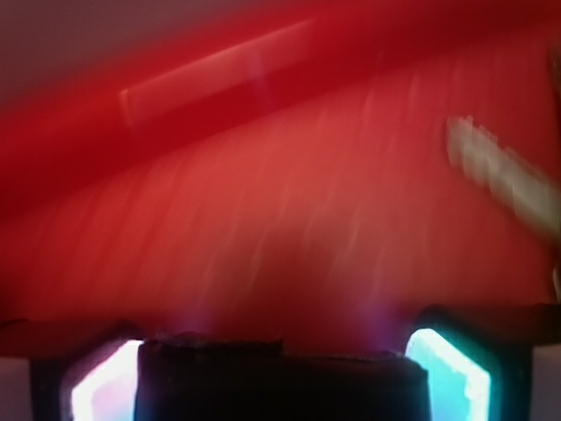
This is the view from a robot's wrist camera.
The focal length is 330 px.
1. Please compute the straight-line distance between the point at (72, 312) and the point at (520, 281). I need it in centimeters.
roughly 11.6 centimeters
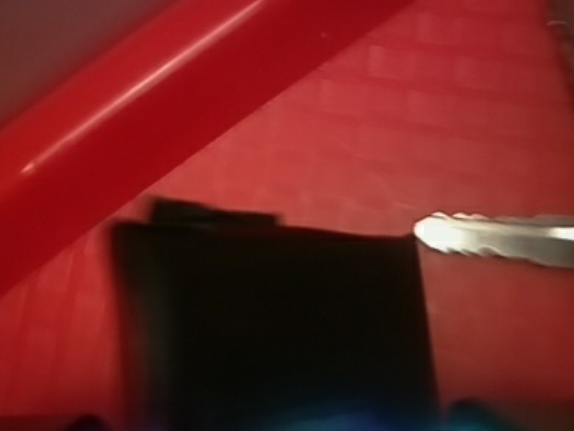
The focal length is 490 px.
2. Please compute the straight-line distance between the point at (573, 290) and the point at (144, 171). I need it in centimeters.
roughly 8.0 centimeters
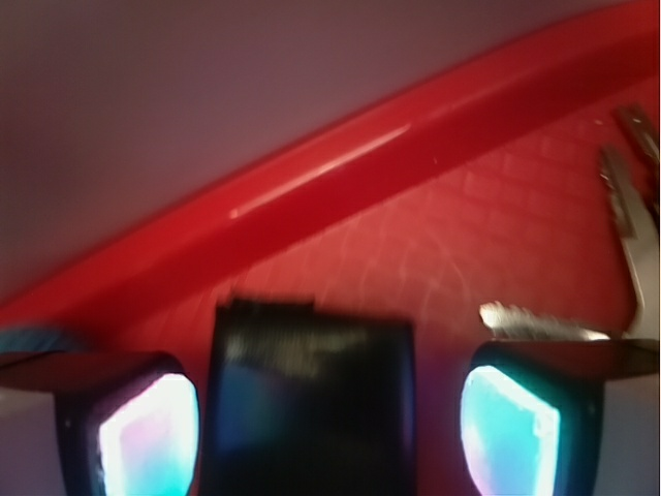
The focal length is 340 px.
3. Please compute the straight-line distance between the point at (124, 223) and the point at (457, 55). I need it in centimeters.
roughly 9.3 centimeters
